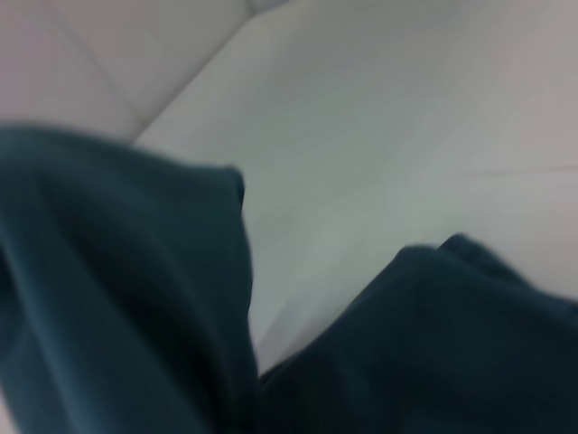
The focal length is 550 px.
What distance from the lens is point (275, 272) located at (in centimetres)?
48.2

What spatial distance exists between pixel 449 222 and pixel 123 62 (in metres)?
0.801

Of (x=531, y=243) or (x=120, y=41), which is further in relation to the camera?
(x=120, y=41)

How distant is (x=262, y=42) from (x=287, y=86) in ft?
0.922

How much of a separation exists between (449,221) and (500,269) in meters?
0.070

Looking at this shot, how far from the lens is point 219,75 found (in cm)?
103.6

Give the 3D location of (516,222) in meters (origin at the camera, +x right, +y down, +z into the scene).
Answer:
(0.154, 0.002, 0.382)

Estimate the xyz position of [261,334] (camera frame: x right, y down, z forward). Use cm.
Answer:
(-2.6, 9.0, 43.1)

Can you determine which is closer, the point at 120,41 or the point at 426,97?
the point at 426,97

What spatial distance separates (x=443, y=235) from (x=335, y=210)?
12.4 cm

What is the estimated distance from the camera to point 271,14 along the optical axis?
116.7 cm

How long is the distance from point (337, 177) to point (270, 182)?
0.096 m

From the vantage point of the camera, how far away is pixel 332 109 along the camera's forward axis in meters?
0.672

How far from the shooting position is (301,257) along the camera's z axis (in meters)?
0.480

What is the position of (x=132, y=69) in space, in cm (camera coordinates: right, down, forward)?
(-30.4, -28.2, 103.6)

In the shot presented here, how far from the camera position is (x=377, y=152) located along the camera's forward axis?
545 millimetres

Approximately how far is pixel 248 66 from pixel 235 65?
6.0cm

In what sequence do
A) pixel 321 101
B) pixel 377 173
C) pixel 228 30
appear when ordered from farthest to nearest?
pixel 228 30 > pixel 321 101 > pixel 377 173

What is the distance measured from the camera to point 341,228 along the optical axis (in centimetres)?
48.1

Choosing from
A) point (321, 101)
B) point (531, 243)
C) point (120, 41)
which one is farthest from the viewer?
point (120, 41)

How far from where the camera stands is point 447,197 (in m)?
0.439

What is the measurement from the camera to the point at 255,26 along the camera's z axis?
46.01 inches

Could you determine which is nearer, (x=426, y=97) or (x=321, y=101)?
(x=426, y=97)
